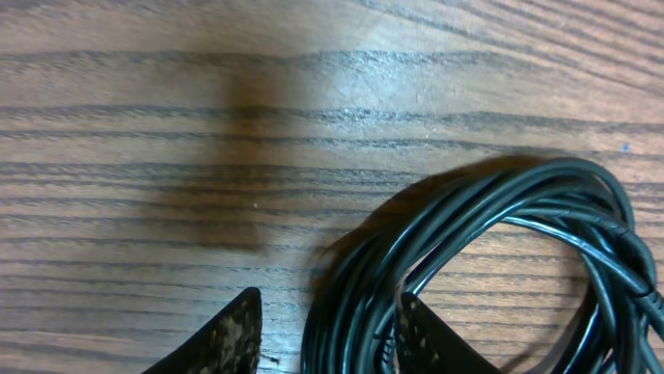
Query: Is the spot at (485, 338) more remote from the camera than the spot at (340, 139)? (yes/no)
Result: Yes
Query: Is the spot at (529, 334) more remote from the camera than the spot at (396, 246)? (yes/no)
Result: Yes
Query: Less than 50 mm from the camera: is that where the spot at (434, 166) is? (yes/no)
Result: No
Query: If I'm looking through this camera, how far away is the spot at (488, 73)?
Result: The range from the camera to the spot at (488, 73) is 111 mm.
